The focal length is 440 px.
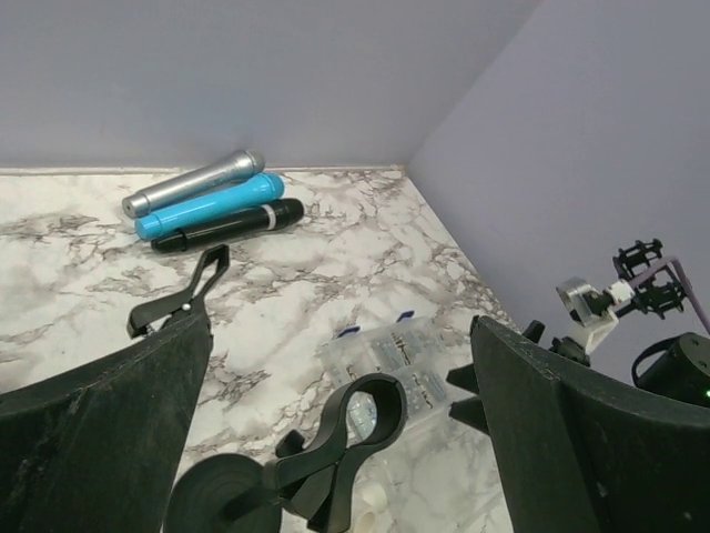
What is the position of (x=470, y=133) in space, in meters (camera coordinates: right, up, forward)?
(0.241, 0.294, 0.925)

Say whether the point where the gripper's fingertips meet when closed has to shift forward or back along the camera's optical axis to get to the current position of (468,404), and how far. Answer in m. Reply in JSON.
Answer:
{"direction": "forward", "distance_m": 0.243}

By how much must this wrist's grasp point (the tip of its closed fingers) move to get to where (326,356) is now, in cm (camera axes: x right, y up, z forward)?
(-3.5, -9.3, 42.1)

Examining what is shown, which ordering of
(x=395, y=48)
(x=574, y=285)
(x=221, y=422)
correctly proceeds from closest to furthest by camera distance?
1. (x=574, y=285)
2. (x=221, y=422)
3. (x=395, y=48)

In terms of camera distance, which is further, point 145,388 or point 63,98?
point 63,98

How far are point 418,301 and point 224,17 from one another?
1.663 feet

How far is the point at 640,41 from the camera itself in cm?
69.7

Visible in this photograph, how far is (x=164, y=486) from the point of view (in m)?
0.12

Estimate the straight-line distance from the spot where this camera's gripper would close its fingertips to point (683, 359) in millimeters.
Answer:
349

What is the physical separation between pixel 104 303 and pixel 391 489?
1.280ft

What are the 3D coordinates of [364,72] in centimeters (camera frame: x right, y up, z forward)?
(1.0, 31.9, 69.3)

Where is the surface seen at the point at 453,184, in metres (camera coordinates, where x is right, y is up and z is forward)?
(0.214, 0.195, 0.975)

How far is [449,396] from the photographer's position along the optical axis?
25.92 inches

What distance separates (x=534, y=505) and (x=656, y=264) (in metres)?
0.57

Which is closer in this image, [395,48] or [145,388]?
[145,388]

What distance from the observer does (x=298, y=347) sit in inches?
22.37

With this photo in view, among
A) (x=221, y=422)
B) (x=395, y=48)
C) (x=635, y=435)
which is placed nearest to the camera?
(x=635, y=435)

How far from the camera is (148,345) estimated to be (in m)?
0.11

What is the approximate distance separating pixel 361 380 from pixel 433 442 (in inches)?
14.79

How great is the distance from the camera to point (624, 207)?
0.76 metres

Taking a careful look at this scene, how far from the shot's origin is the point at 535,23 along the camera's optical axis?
799 mm

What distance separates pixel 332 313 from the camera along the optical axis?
63.4 cm

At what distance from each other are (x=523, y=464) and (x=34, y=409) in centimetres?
10.2

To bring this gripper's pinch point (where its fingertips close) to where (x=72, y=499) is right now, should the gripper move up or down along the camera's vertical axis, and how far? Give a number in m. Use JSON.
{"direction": "down", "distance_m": 0.023}

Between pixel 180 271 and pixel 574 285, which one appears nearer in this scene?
pixel 574 285

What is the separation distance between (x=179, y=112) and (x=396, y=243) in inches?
16.96

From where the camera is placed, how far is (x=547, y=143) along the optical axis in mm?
824
